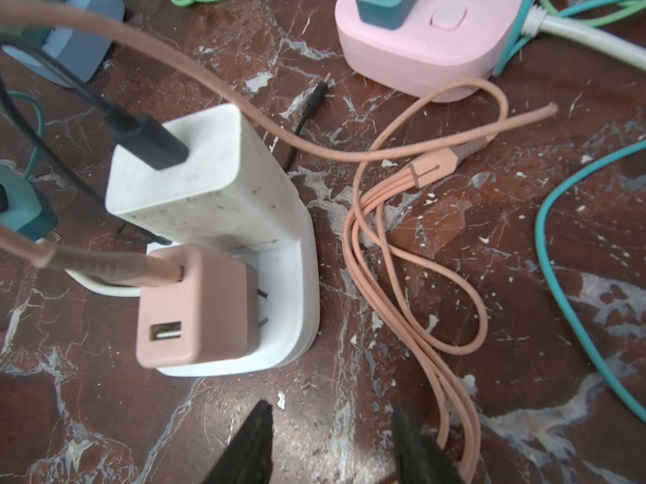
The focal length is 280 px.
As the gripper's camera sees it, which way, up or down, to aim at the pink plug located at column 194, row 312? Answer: up
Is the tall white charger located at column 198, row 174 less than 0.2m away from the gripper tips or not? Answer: yes
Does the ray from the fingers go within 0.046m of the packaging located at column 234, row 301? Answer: not in this picture
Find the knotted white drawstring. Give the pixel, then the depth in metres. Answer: can't see any knotted white drawstring
